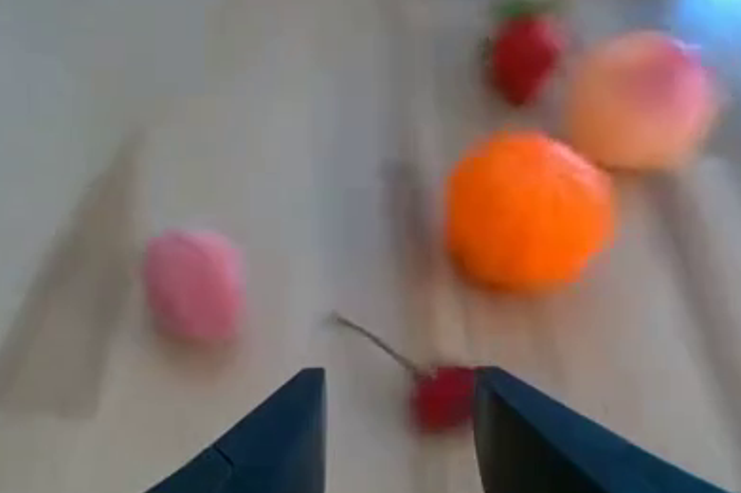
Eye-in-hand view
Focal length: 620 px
> Would a student be correct in claiming the camera is closer to the strawberry @ x=524, y=55 than to the stemmed cherry @ x=446, y=397?
No.
> If this photo were converted to a disparity image with closer points shown lighter, which would be lighter, the strawberry @ x=524, y=55 or the stemmed cherry @ x=446, y=397?
The stemmed cherry.
